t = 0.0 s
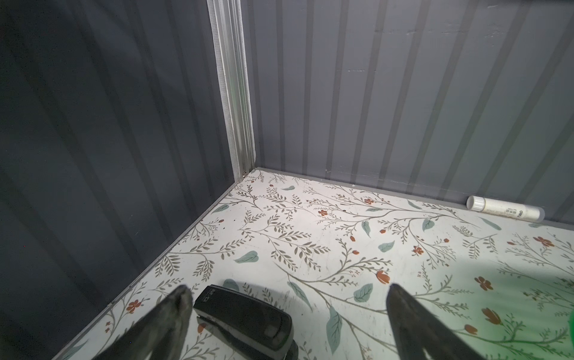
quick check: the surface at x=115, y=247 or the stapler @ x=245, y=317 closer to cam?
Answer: The stapler @ x=245, y=317
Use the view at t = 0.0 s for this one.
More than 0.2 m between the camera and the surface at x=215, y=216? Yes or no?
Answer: Yes
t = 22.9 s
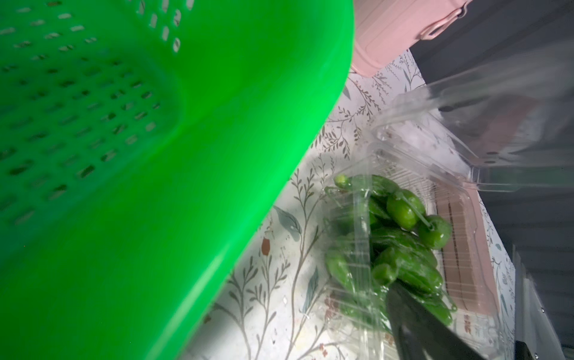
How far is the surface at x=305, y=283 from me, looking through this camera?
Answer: 0.14 m
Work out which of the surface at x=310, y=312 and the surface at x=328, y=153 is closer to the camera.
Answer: The surface at x=310, y=312
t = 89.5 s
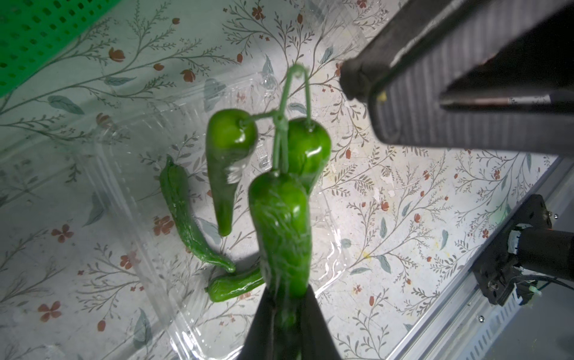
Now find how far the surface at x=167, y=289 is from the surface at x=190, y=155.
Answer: 0.11 m
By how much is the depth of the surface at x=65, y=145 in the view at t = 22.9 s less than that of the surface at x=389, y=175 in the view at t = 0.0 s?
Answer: 0.32 m
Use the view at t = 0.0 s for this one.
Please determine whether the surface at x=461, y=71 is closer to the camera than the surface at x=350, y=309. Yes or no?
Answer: No
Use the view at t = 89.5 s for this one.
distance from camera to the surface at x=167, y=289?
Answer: 0.18 m
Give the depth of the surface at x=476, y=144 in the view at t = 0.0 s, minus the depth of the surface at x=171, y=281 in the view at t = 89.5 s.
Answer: 0.16 m
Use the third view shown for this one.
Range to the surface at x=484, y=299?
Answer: 0.31 m
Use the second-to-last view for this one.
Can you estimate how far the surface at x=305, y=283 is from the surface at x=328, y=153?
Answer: 0.10 m
